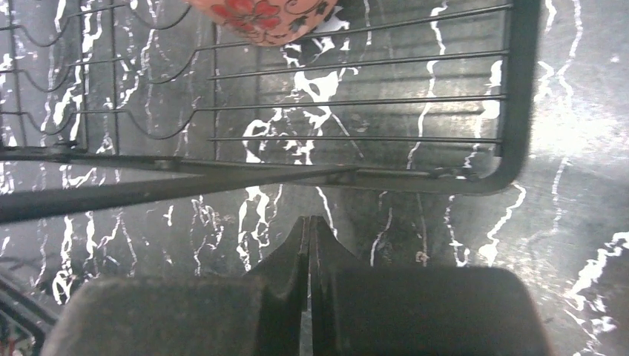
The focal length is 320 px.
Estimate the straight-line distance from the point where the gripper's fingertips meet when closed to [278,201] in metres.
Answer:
0.057

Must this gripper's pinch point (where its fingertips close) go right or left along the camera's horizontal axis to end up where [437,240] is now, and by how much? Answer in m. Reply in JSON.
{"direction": "right", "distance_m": 0.071}

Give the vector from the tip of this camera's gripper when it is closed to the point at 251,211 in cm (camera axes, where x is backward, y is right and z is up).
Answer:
(-6.4, -3.4, -0.2)

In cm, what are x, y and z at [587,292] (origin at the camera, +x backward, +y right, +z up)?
(-14.2, 12.2, -5.0)

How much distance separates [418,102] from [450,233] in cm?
6.9

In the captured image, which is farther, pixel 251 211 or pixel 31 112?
pixel 31 112

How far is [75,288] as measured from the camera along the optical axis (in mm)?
303

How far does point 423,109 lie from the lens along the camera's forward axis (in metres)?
0.165

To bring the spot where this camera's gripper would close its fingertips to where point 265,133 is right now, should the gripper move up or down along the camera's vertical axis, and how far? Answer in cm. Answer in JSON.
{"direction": "up", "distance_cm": 4.8}

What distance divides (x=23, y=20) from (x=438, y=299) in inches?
16.97

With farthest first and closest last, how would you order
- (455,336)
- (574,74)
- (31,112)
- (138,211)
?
(31,112) > (138,211) > (574,74) > (455,336)

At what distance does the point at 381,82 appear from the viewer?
6.80 inches

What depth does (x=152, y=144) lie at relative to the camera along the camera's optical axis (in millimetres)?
246

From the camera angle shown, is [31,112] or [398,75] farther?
[31,112]

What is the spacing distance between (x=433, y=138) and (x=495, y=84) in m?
0.037

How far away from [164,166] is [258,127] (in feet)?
0.289

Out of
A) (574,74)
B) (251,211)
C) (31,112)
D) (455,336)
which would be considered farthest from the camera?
(31,112)

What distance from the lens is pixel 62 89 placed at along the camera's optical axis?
288 millimetres

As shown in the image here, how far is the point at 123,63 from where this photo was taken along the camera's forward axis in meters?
0.253

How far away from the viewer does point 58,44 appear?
0.937 feet

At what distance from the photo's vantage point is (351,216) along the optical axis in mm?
185

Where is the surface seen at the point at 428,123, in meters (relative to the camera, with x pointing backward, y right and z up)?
(-0.165, 0.058, 0.030)

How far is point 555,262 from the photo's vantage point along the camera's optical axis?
146mm

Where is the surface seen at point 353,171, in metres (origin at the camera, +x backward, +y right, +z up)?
(-0.182, 0.022, 0.005)

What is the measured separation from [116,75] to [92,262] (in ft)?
0.549

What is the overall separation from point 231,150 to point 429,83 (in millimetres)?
129

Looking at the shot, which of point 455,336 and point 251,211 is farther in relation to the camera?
point 251,211
